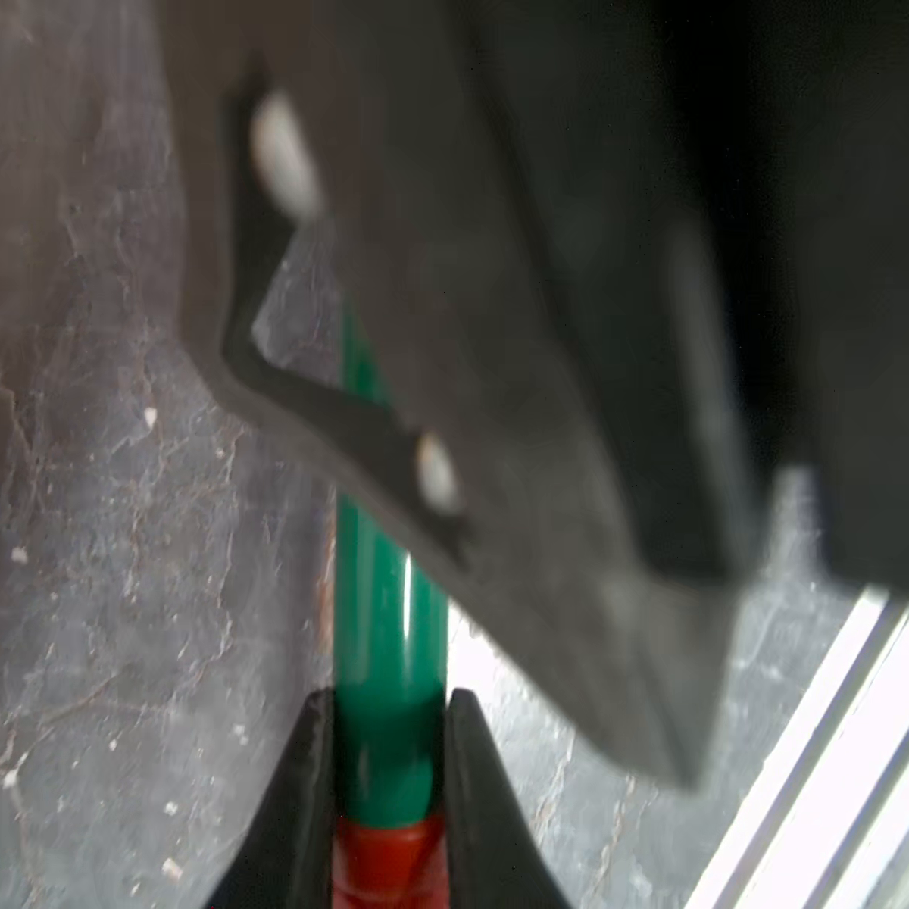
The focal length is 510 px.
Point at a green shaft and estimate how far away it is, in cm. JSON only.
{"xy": [392, 607], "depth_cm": 8.3}
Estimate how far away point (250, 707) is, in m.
0.152
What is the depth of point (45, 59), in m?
0.130
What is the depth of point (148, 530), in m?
0.145
